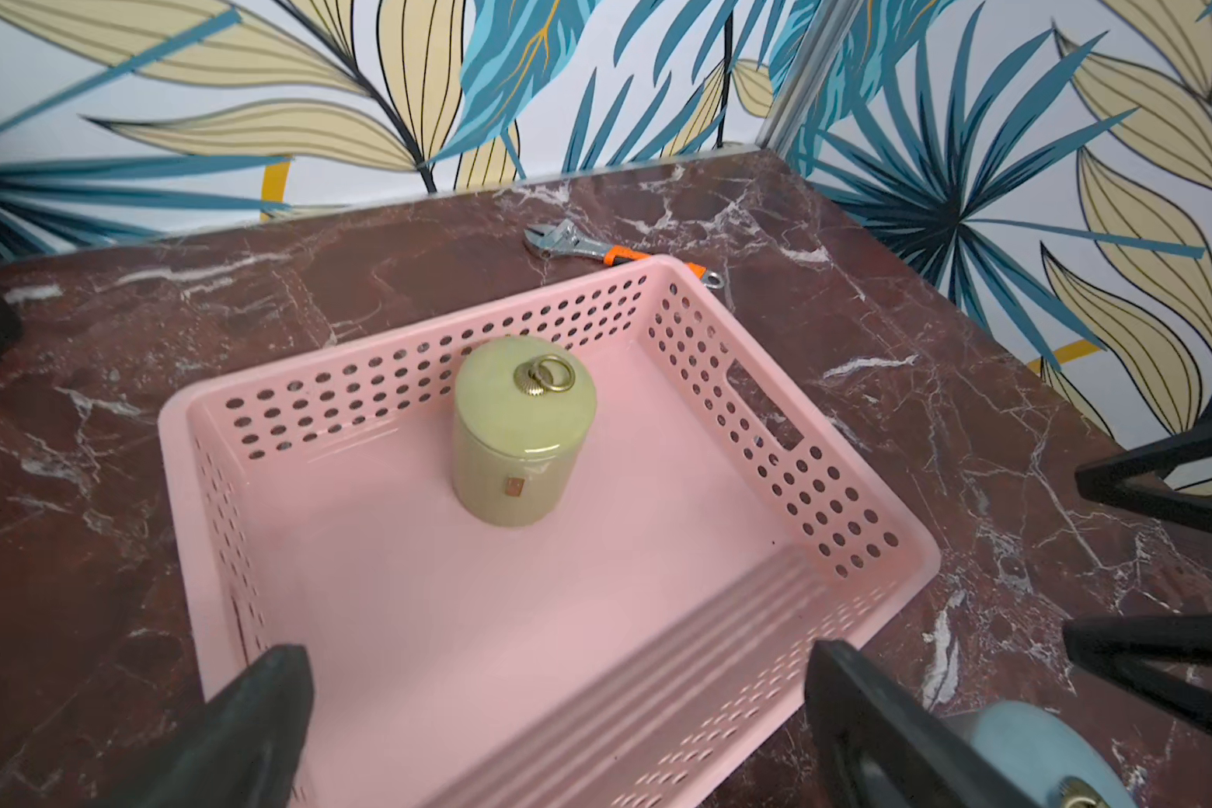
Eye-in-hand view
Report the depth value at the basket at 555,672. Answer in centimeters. Around 29.0 cm
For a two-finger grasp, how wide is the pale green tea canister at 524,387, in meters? Around 0.071 m
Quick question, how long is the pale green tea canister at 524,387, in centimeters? Around 10.9 cm
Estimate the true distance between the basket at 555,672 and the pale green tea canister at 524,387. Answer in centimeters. Around 14.9 cm
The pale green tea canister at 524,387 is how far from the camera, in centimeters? Around 28.2 cm
